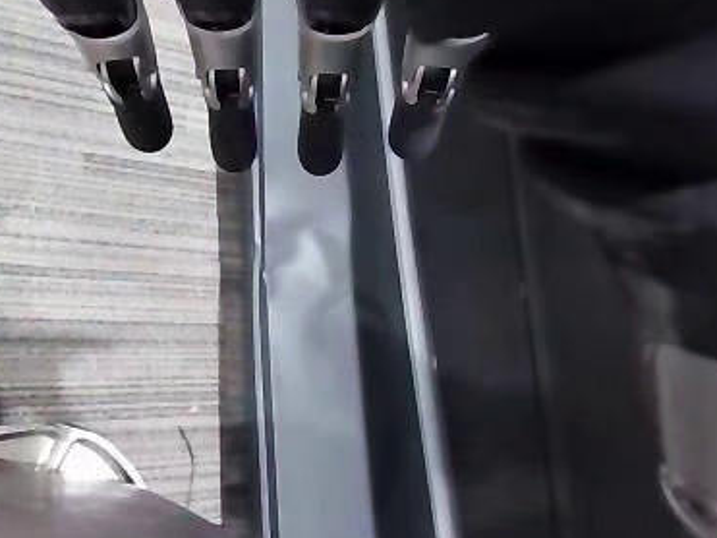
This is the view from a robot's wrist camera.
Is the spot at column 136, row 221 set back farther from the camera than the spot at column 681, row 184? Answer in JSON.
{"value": true}
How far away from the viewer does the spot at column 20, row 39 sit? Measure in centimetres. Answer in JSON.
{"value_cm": 56.5}
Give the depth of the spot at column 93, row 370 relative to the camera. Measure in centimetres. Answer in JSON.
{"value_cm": 52.6}
